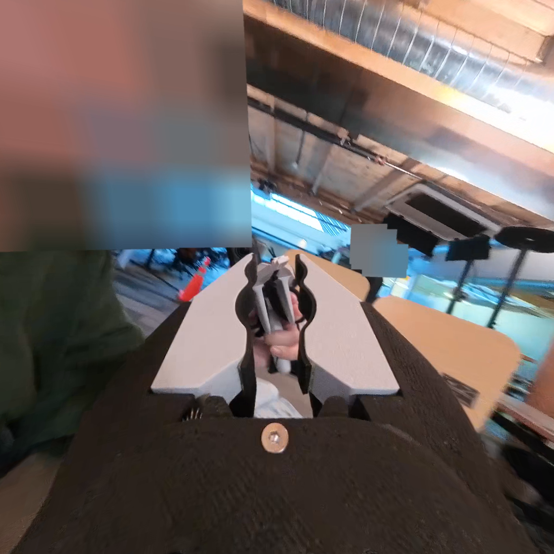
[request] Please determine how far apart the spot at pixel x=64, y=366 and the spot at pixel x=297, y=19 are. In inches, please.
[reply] 108.1
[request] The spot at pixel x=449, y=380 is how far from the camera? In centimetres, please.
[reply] 50.8
